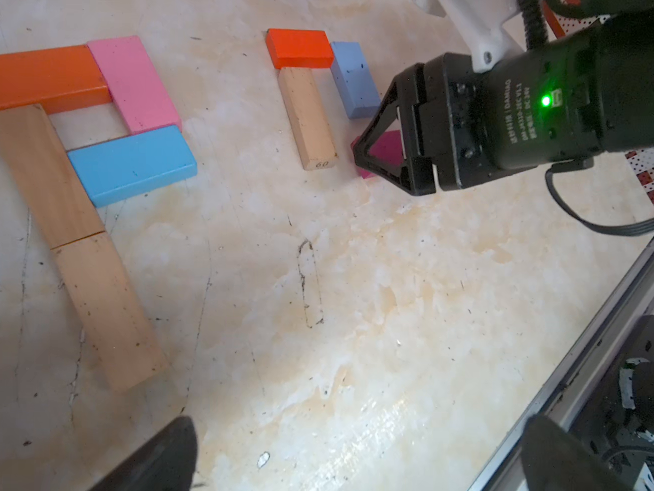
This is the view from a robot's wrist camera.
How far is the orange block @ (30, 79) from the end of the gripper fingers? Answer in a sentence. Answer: The gap from the gripper tips to the orange block @ (30, 79) is around 24.0cm.
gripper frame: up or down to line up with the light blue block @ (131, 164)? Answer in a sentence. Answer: In gripper coordinates, pointing straight at the light blue block @ (131, 164) requires the gripper to move up.
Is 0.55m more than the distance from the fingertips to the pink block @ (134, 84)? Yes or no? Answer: Yes
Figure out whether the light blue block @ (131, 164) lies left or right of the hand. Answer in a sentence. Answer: In this image, the light blue block @ (131, 164) sits on the gripper's left.
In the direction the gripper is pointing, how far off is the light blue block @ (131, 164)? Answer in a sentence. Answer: Depth-wise, along the approach, the light blue block @ (131, 164) lies in front of the fingers by 12.9cm.
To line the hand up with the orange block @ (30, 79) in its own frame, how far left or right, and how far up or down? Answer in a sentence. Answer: To center the orange block @ (30, 79) on the tool axis, the gripper moves 17.8cm left and 8.1cm up.
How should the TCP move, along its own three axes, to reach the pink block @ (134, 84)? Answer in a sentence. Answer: In the end effector's frame, the offset from the fingertips to the pink block @ (134, 84) is 13.7cm left, 7.7cm up and 16.2cm forward.
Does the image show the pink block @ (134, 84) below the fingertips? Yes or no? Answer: No.
